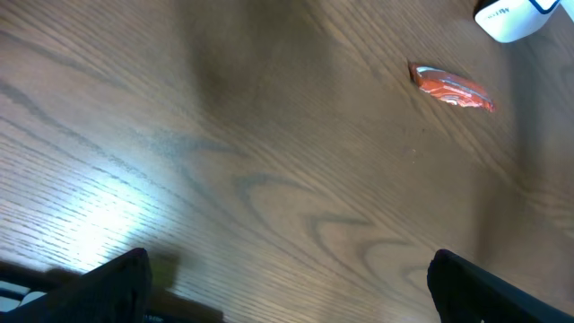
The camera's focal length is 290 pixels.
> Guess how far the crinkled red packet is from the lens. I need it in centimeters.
43.5 cm
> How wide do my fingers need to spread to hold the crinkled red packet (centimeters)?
4.2 cm
